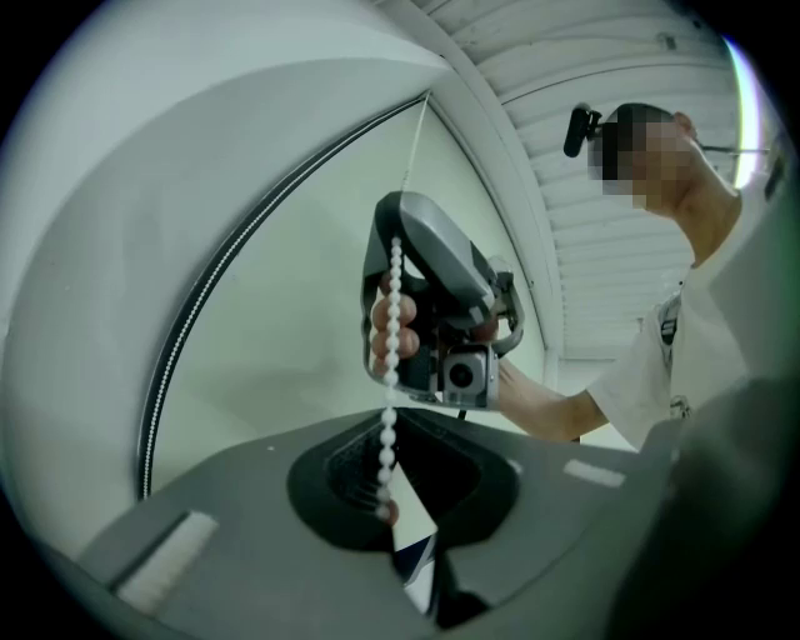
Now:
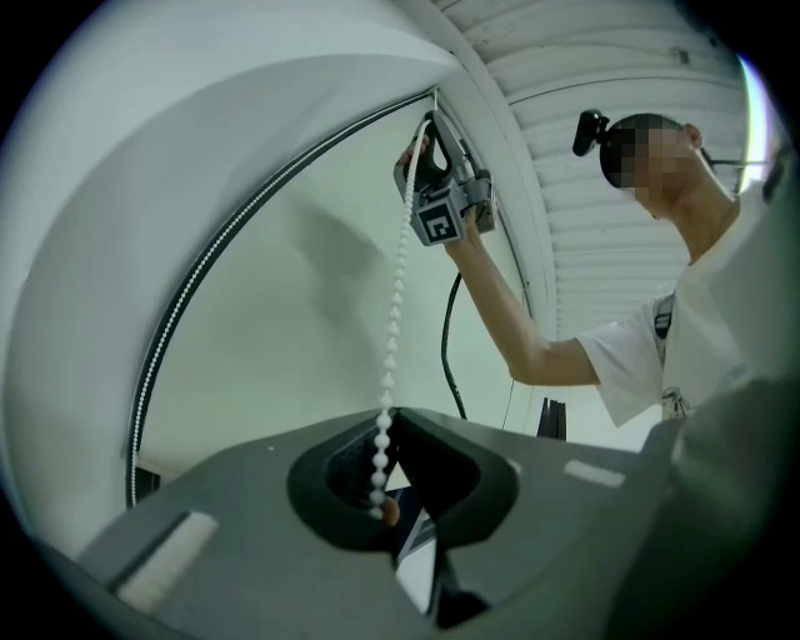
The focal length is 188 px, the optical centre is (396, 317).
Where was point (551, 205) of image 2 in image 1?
[551, 203]
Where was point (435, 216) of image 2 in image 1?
moved
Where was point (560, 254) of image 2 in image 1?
[563, 251]
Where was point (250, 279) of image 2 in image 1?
[259, 292]
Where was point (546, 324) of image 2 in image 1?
[553, 322]
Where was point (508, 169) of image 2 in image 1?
[505, 169]
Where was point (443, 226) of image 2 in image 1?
moved
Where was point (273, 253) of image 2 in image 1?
[280, 265]
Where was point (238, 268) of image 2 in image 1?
[245, 281]
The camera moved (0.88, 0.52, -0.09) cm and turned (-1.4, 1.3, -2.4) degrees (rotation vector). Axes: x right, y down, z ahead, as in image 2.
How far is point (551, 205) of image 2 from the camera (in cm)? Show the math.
Same point in image 1: (551, 203)
Lens distortion: too large to triangulate
Estimated depth ≈ 104.4 cm
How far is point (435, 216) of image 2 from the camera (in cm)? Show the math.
Same point in image 1: it moved, so can't triangulate
Estimated depth ≈ 22.2 cm
